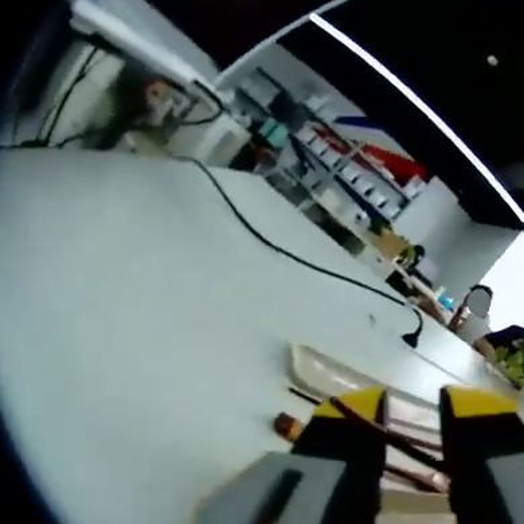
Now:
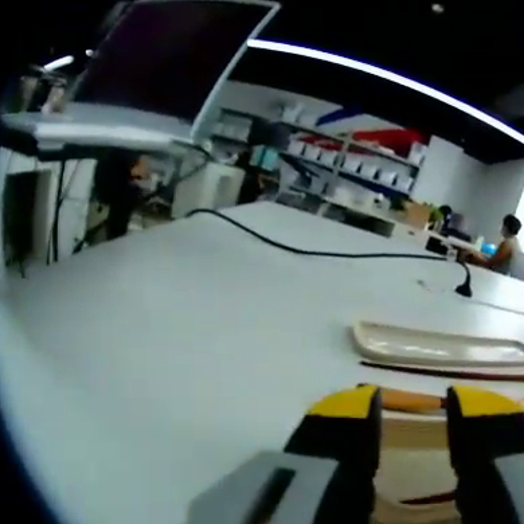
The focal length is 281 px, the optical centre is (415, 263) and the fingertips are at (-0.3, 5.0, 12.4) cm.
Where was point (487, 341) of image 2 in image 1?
[417, 400]
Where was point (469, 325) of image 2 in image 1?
[404, 378]
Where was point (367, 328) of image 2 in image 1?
[305, 353]
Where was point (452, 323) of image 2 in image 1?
[389, 370]
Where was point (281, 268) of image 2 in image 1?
[247, 256]
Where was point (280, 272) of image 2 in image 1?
[244, 260]
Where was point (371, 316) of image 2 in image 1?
[313, 341]
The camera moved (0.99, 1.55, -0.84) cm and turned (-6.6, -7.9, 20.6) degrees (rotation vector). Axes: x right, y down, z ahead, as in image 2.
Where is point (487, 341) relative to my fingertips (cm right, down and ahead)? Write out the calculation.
Match in image 1: (417, 400)
Lens distortion: too large to triangulate
Depth ≈ 32.3 cm
Right of the camera ≈ 8.6 cm
Down from the camera ≈ 9.5 cm
Offset = (right, down, depth) - fingertips = (8.6, 9.5, 32.3) - (-0.3, 5.0, 12.4) = (8.9, 4.5, 19.9) cm
Would the fingertips close on that exact spot? no
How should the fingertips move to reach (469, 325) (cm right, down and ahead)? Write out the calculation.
Match in image 1: (404, 378)
Lens distortion: small
With the camera's turn undone = (404, 378) rotated by (6.6, 7.9, -20.6) degrees = (476, 333)
Disparity in y = 333 - 325 = 8 px, too small to triangulate
Depth ≈ 37.6 cm
Right of the camera ≈ 7.4 cm
Down from the camera ≈ 8.6 cm
Offset = (right, down, depth) - fingertips = (7.4, 8.6, 37.6) - (-0.3, 5.0, 12.4) = (7.7, 3.6, 25.2) cm
Would the fingertips close on that exact spot? no
